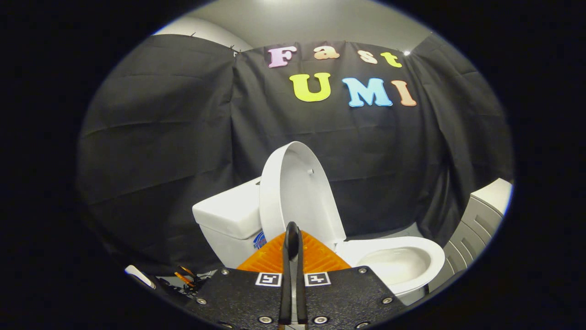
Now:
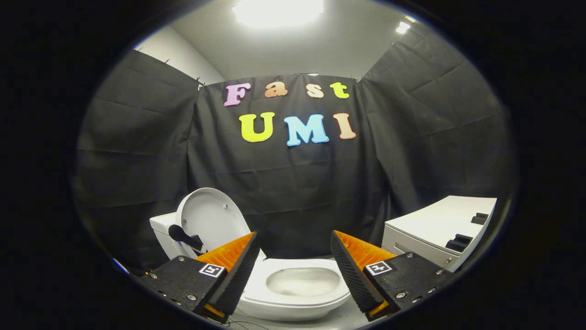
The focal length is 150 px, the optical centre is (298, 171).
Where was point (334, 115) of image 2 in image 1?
[392, 81]
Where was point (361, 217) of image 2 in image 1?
[418, 191]
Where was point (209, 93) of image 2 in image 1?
[248, 57]
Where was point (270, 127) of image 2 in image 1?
[327, 87]
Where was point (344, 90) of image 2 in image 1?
[395, 60]
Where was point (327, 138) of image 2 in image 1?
[390, 102]
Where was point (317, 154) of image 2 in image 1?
[381, 117]
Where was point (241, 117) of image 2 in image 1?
[291, 77]
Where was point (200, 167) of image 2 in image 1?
[247, 130]
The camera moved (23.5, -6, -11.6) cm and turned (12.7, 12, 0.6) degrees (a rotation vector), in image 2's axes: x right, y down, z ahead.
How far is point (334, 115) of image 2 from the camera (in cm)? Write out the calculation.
Match in image 1: (392, 81)
Lens distortion: too large to triangulate
Depth ≈ 123.6 cm
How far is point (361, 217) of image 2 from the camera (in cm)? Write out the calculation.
Match in image 1: (418, 191)
Lens distortion: too large to triangulate
Depth ≈ 116.5 cm
